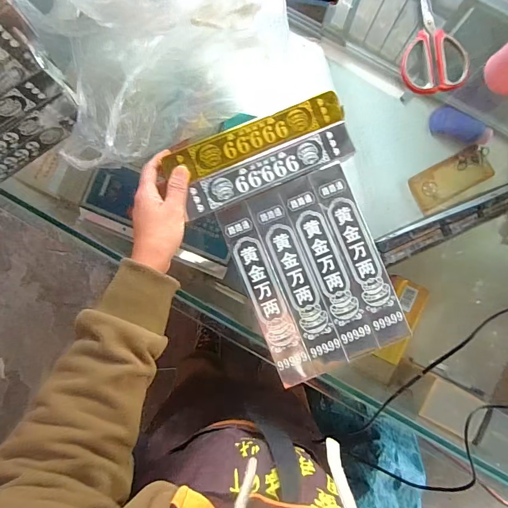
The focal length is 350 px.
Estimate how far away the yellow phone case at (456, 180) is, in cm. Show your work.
Edge pixels: (414, 199), (487, 159)
Real size ≈ 16.9 cm
Size in pixels = √((487 - 414)² + (199 - 159)²) = 83 px
Distance = focal length × real size / size in pixels = 350 × 16.9 / 83 = 71.3 cm
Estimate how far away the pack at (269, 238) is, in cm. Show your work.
Edge pixels: (244, 121), (346, 362)
Real size ≈ 32.1 cm
Size in pixels = √((346 - 244)² + (362 - 121)²) = 262 px
Distance = focal length × real size / size in pixels = 350 × 32.1 / 262 = 42.9 cm
